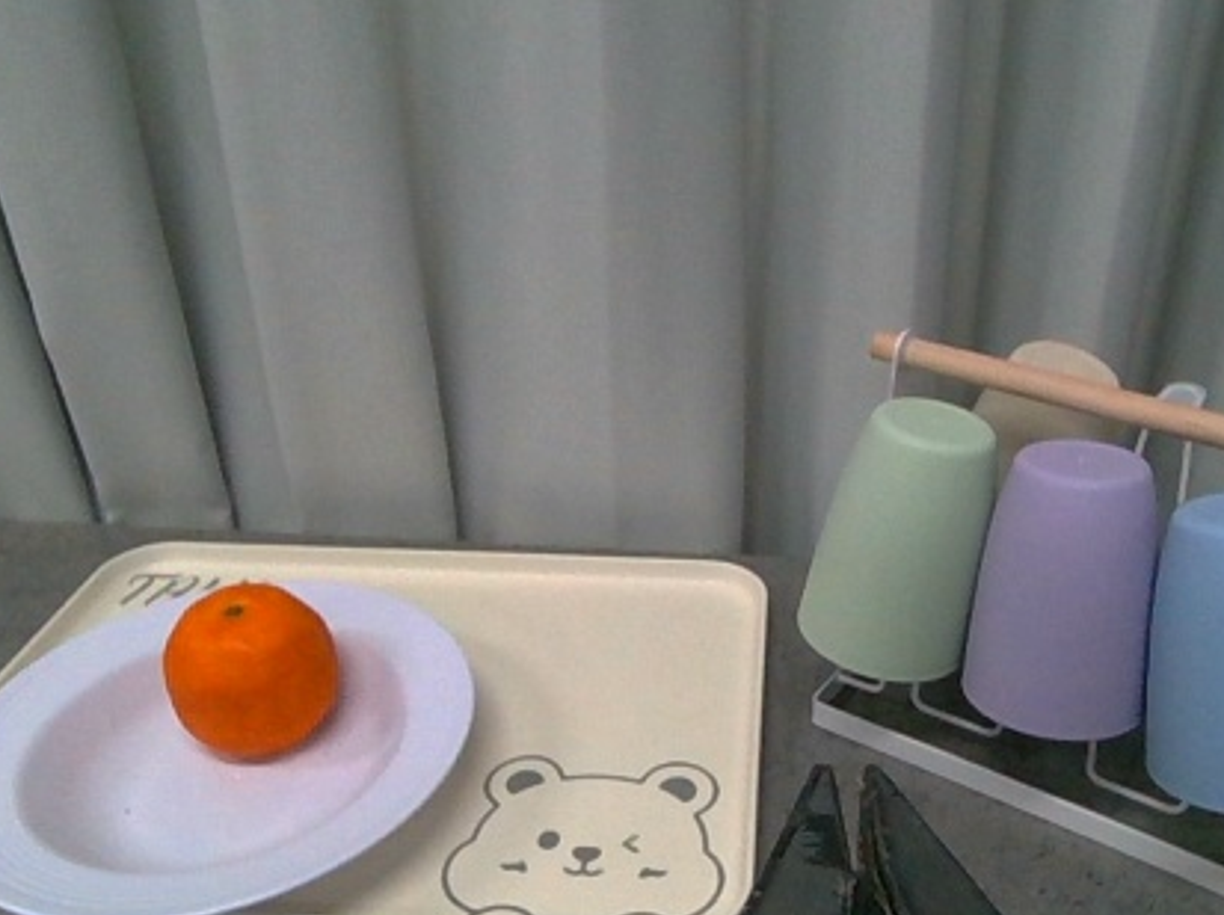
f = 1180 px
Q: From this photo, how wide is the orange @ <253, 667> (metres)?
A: 0.072 m.
